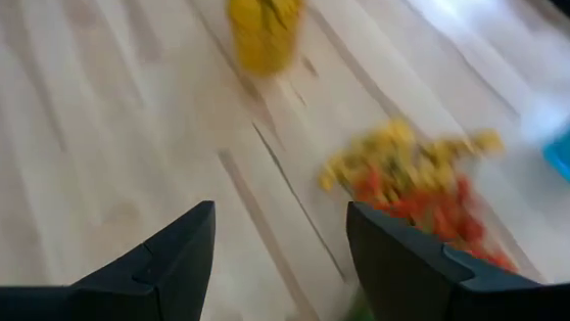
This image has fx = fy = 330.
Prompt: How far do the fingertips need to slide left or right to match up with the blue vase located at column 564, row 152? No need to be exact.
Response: About 25 centimetres to the right, I think.

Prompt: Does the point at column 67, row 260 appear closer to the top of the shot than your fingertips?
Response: No.

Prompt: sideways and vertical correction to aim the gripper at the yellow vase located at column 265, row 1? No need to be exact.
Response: About 1 centimetre to the left and 8 centimetres up.

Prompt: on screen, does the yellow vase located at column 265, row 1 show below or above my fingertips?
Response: The yellow vase located at column 265, row 1 appears above the fingertips in the photo.

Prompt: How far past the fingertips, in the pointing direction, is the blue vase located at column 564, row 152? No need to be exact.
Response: Roughly 16 centimetres ahead of the tips.

